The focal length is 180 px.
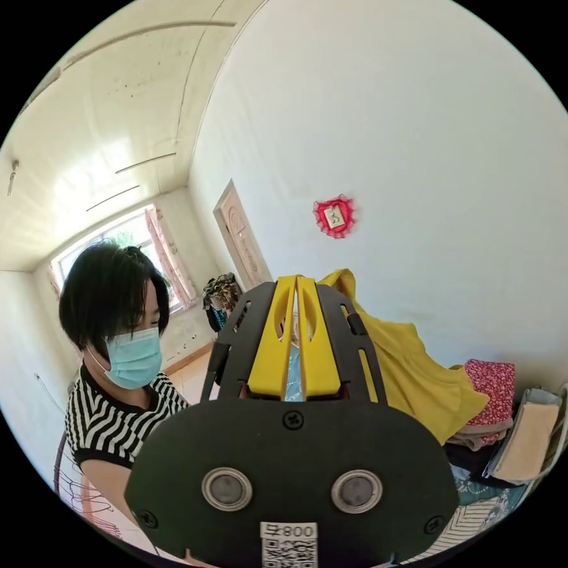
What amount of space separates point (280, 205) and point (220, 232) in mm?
1592

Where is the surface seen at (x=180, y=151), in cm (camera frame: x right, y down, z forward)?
(-153.2, -190.6, 194.3)

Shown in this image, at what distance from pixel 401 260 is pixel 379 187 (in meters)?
0.333

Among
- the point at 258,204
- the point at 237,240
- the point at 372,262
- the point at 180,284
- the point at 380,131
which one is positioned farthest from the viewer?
the point at 180,284

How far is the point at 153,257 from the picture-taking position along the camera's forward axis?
3.056 meters

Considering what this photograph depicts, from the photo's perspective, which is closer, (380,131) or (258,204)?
(380,131)

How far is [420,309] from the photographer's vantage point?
689 mm

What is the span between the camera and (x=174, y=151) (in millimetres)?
1880

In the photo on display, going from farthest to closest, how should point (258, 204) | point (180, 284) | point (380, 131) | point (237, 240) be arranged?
point (180, 284) → point (237, 240) → point (258, 204) → point (380, 131)

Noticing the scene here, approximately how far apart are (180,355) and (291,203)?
3.584m

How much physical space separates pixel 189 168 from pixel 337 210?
303.3cm

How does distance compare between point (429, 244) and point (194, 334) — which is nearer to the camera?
point (429, 244)

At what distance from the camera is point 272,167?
108.7 centimetres

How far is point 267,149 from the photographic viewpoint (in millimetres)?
1035

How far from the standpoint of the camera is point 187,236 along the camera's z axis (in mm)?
3150

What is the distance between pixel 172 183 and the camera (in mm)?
2691

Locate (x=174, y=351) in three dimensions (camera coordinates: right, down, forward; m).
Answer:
(-2.212, 1.345, 3.102)

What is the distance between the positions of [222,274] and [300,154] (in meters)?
2.875

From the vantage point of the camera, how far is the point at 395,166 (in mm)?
532

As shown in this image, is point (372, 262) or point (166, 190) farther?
point (166, 190)

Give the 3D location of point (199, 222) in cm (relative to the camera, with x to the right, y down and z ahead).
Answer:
(-169.2, -120.8, 323.9)

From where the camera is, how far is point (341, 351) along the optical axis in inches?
2.74

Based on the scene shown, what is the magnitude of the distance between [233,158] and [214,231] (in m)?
1.534
